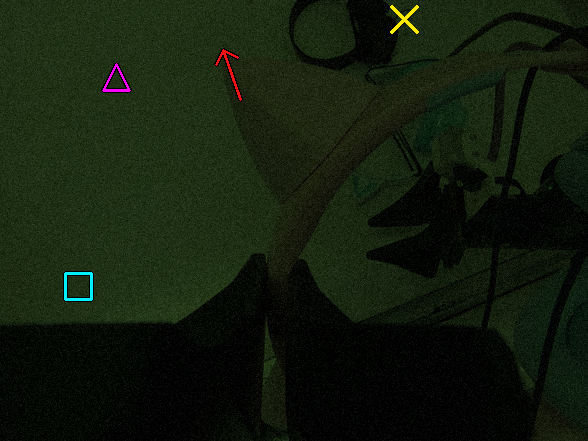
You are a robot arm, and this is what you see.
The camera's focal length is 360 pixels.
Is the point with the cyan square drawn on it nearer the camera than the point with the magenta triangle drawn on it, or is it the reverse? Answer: the point with the cyan square drawn on it
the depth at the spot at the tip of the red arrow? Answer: about 58.4cm
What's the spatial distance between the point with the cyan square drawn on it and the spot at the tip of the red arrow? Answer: about 41.9cm
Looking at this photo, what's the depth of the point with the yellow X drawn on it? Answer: about 61.4cm
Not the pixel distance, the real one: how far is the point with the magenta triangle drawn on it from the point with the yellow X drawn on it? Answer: about 48.6cm
